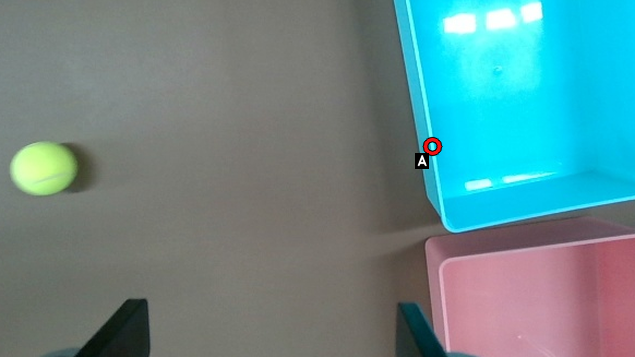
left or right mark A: Right
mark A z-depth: 44.4 centimeters
